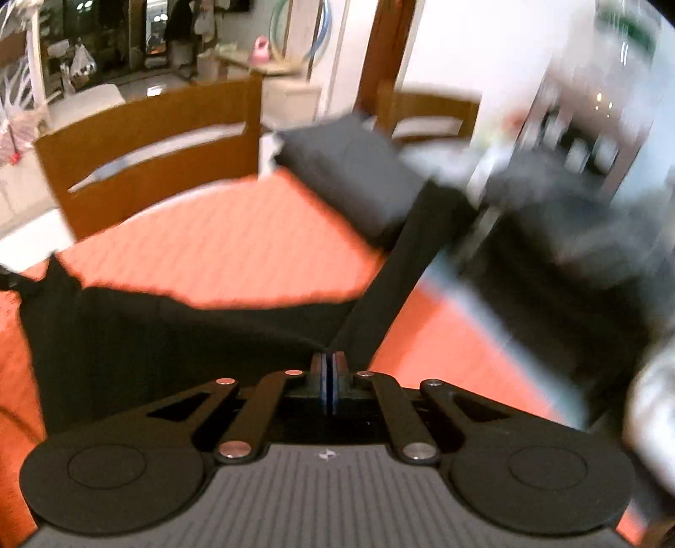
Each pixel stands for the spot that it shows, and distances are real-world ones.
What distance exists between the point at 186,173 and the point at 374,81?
10.389 ft

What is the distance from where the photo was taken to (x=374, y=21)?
7.043ft

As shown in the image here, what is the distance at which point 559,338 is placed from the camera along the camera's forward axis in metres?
0.262

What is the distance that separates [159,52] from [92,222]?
16.569ft

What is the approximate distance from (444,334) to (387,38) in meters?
3.466

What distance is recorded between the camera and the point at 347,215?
1.285 ft

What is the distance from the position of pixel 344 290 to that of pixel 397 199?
12.7 cm

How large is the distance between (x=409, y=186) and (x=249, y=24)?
394.7cm

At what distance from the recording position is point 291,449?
56 mm

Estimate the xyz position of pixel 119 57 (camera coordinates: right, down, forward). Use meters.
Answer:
(-3.271, -3.508, 3.121)

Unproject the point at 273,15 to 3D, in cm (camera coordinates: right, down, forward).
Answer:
(-59.7, -288.0, 245.4)

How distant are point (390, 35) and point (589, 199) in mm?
3460

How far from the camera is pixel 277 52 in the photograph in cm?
259.1

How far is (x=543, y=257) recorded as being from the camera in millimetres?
255

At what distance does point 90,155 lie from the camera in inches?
14.13

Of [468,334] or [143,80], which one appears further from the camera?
[143,80]

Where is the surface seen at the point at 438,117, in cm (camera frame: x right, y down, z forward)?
(29.4, -43.8, 72.2)

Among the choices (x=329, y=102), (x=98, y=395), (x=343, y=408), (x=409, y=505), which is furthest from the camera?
(x=329, y=102)

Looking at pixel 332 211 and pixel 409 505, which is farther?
pixel 332 211

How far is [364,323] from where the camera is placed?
0.270 metres

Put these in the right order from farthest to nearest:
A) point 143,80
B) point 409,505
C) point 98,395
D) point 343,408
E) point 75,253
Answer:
point 143,80, point 75,253, point 98,395, point 343,408, point 409,505

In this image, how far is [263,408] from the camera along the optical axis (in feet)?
0.239
